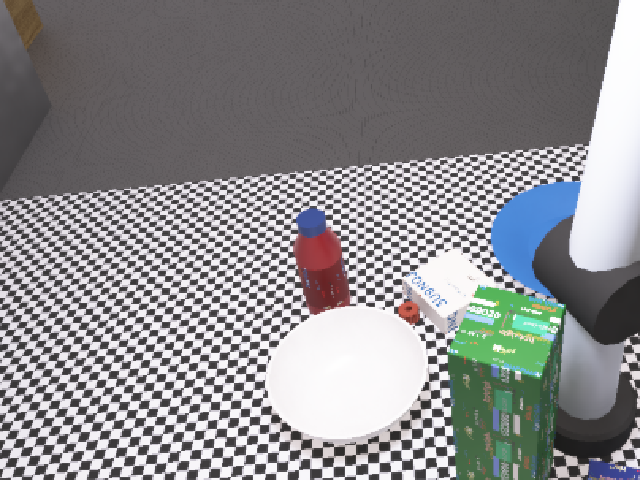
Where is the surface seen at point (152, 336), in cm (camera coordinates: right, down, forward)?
(-18.1, 10.5, 84.7)

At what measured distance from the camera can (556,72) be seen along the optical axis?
2.512 metres

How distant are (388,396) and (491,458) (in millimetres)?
182

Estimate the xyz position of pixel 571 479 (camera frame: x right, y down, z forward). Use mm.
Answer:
(220, 211, 635)

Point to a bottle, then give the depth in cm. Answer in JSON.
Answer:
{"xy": [320, 263], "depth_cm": 76.8}

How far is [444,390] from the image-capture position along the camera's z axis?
2.383 feet

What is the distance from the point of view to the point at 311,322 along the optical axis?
0.758 m

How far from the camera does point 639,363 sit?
0.707m

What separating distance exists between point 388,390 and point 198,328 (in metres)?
0.235

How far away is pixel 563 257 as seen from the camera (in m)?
0.542

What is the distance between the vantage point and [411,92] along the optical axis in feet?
8.370

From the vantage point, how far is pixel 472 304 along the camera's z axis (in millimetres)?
521

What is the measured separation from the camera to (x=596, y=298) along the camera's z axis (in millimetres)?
512

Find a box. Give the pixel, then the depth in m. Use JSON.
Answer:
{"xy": [506, 403], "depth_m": 0.501}
